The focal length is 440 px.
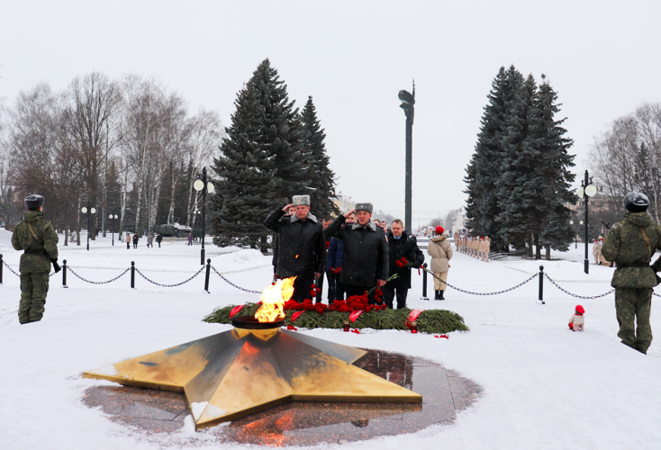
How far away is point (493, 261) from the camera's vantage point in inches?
1001

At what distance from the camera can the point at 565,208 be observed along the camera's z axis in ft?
83.8

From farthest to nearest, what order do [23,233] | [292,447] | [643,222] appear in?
[23,233] → [643,222] → [292,447]

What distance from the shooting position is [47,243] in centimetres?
684

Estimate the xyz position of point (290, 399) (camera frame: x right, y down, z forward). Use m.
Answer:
(-0.35, 1.50, 3.82)

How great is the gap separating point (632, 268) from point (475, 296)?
19.3 feet

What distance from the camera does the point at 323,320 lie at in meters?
6.67

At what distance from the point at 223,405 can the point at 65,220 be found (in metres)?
41.9

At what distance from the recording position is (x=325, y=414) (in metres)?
3.57

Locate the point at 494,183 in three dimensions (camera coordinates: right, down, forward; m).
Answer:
(11.14, -2.84, 30.03)

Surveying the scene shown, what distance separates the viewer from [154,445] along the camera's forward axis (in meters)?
3.00

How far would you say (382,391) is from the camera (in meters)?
3.84

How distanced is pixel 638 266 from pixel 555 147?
77.1ft

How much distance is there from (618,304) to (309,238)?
4054 millimetres

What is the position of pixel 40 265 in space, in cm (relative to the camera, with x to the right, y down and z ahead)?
(-451, 62, 688)

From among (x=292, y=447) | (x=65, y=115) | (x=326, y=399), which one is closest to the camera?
(x=292, y=447)

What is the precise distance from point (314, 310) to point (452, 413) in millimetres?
3462

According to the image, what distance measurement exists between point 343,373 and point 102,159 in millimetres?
41714

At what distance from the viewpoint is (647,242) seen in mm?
5434

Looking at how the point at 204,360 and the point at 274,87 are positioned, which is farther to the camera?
the point at 274,87

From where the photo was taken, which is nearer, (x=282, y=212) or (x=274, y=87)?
(x=282, y=212)

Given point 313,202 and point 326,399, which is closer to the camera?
point 326,399

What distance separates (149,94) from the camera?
40.1 m
